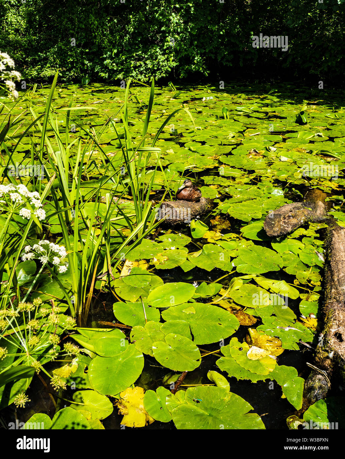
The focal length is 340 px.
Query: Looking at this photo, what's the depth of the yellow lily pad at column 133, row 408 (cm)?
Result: 129 centimeters
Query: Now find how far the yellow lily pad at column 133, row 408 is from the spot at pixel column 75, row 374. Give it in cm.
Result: 28 centimeters
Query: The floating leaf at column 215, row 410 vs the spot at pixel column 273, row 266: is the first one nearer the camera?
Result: Yes
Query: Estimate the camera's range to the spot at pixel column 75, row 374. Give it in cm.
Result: 137 centimeters
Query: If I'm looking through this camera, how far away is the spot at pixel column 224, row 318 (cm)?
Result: 159 centimeters
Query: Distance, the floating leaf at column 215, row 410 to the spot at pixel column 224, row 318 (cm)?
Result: 43 centimeters
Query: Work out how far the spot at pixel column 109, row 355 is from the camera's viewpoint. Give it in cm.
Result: 141 centimeters
